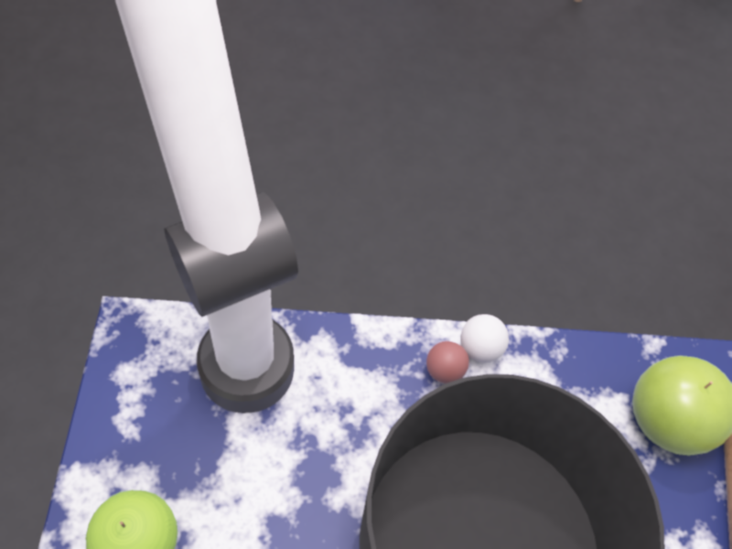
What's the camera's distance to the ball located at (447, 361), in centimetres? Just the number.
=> 63.6
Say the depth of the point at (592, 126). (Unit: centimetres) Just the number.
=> 182.8
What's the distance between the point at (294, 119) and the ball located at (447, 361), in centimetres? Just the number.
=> 123.4
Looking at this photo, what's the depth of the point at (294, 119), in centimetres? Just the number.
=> 176.3
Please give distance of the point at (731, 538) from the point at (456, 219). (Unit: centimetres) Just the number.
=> 110.6
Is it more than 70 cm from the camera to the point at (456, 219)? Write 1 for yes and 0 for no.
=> 1
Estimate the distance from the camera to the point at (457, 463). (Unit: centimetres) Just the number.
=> 62.3
